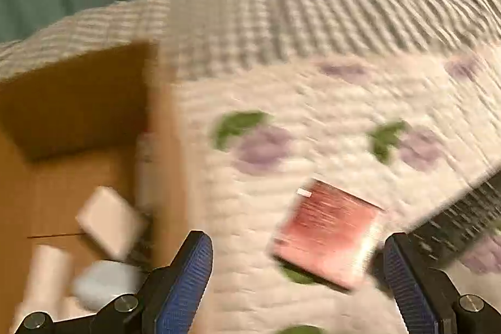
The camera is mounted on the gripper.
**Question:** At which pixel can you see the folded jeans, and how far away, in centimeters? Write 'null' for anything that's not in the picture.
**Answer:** null

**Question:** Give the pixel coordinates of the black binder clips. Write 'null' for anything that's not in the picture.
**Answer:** null

**Question:** Point to the red flat packet. Write 'null' for anything that's not in the picture.
**Answer:** (328,231)

